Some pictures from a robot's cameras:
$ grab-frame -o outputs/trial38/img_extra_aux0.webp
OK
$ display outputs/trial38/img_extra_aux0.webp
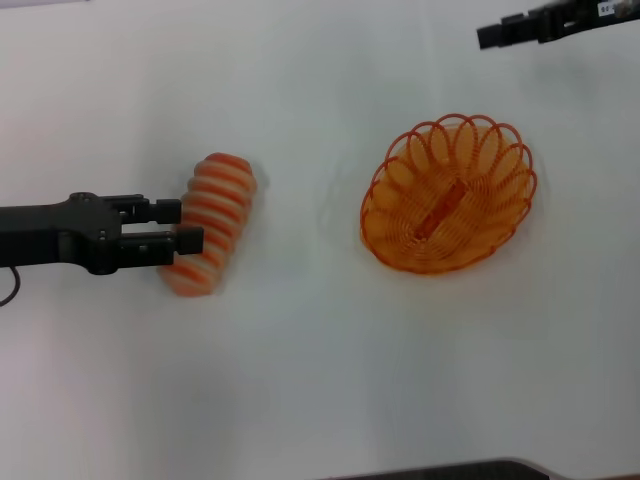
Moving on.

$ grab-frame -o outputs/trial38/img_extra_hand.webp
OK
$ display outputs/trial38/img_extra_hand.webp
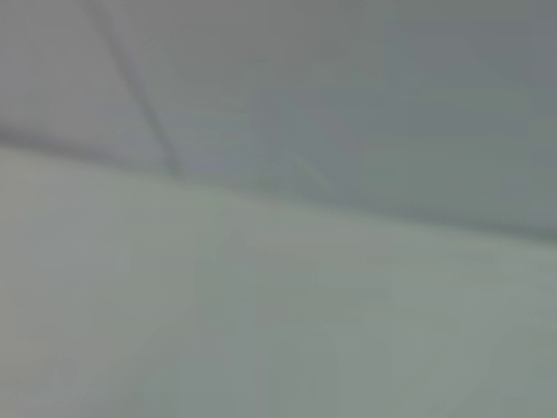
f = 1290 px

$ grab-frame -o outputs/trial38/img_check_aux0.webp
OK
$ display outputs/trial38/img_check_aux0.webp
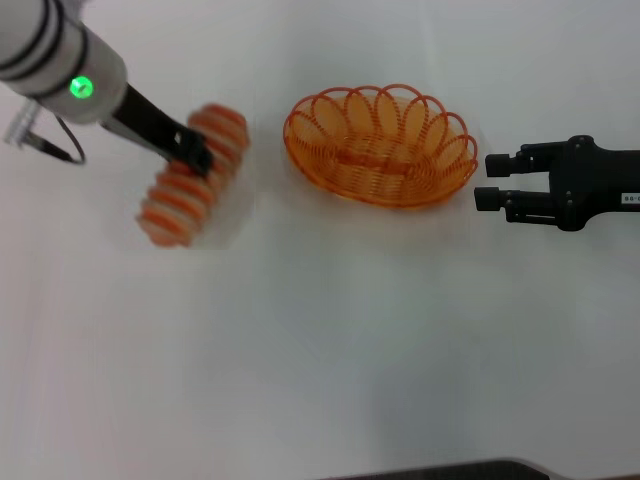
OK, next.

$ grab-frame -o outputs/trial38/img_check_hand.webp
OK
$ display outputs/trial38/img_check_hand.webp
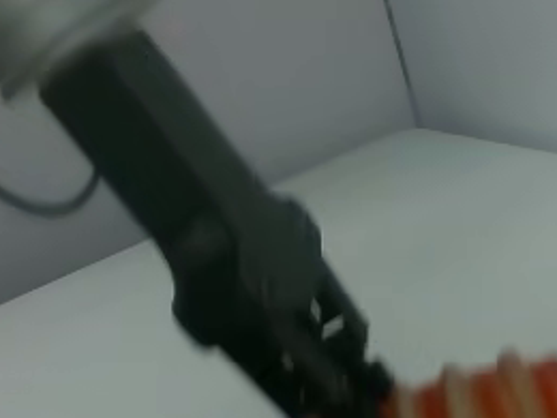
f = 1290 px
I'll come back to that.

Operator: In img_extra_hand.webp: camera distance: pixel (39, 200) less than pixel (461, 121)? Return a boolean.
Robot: False
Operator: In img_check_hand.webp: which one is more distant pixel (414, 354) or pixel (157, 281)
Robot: Pixel (157, 281).
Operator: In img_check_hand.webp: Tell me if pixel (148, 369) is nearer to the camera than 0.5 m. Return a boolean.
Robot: False
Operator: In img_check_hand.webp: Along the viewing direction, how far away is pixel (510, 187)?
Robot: About 0.815 m.
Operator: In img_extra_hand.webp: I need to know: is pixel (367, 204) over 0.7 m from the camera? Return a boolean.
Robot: False
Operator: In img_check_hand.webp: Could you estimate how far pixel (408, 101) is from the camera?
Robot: About 1.029 m.
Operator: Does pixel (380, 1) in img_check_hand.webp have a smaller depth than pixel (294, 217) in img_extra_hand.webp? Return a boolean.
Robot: False
